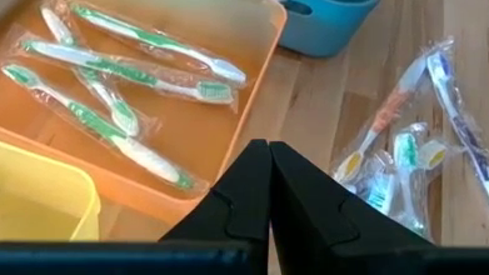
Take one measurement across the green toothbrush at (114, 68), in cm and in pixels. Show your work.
Actual span: about 19.1 cm
Endpoints: (23, 46), (233, 97)
Apparent span = sqrt((233 - 23)^2 + (97 - 46)^2) = 216 px
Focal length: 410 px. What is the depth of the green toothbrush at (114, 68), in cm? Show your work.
Depth = focal length * actual span / apparent span = 410 * 19.1 / 216 = 36.3 cm
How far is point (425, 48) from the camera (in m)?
0.40
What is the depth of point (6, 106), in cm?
32.5
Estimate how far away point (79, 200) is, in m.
0.26
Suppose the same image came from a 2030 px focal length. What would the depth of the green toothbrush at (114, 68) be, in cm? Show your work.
Depth = focal length * actual span / apparent span = 2030 * 19.1 / 216 = 179.5 cm
